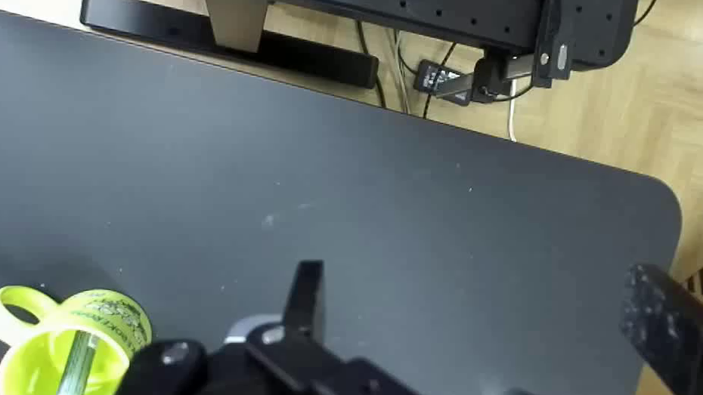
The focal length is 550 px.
1. What distance separates point (522, 368) from the camera?
It's about 56.2 cm away.
2. Is the cup seen at (113, 315) more in the foreground than point (265, 387)?
Nope.
3. What is the true 3D distance from the cup seen at (113, 315) to point (604, 97)?
Looks like 130.5 cm.
4. What's the as-the-crow-flies distance from point (316, 38) to point (522, 368)?
Close to 89.5 cm.
5. Is point (44, 382) further back in the scene than point (599, 92)?
Nope.
6. Depth reading at point (424, 61)?
The depth is 126.0 cm.
7. Estimate how far point (265, 387) lies from point (424, 61) in the physical scene.
Just about 121.5 cm.
8. How far is point (604, 97) from me, looking through this camera?
Point (604, 97) sits about 138.3 cm away.
